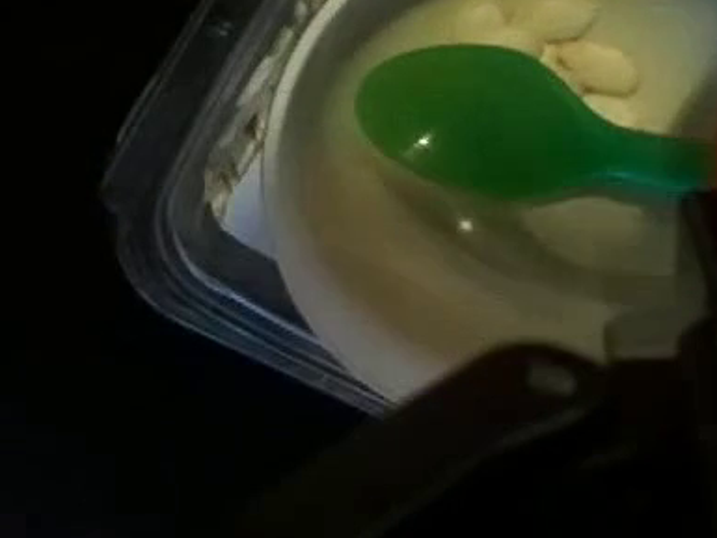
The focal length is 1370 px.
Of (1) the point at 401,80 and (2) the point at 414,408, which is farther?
(1) the point at 401,80

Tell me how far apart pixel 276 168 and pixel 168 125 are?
6.6 centimetres

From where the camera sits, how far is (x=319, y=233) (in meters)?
0.29

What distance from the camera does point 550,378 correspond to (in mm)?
120

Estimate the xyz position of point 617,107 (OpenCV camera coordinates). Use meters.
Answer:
(0.058, -0.036, 0.301)

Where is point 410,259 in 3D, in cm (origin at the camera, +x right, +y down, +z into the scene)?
(1.2, -0.2, 30.6)

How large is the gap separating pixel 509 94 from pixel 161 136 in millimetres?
92

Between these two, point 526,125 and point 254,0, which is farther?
point 254,0

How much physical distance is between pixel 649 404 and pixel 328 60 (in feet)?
0.55

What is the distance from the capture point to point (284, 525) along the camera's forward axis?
0.343ft

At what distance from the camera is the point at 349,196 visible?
0.30 meters

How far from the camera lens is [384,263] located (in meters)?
0.30

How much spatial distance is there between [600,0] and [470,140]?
1.65 inches

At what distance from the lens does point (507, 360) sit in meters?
0.12

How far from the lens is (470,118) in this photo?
0.29 meters

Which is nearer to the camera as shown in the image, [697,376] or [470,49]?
[697,376]

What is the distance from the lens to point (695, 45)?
29.1cm
